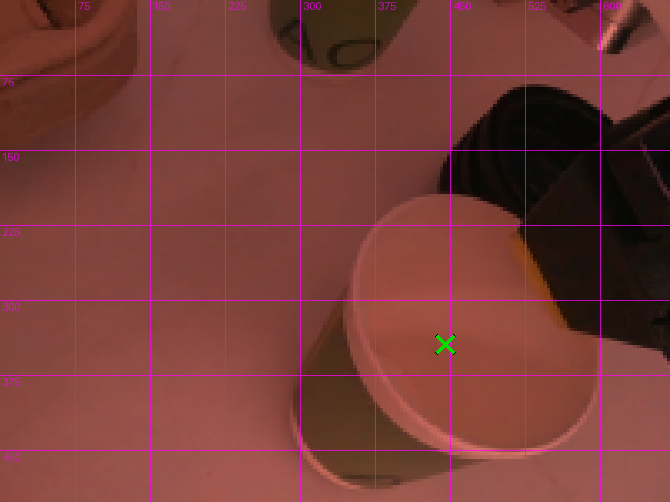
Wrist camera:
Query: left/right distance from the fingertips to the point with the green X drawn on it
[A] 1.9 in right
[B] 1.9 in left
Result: [A] 1.9 in right
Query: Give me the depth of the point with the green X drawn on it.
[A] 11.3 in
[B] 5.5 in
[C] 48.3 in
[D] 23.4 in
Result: [A] 11.3 in
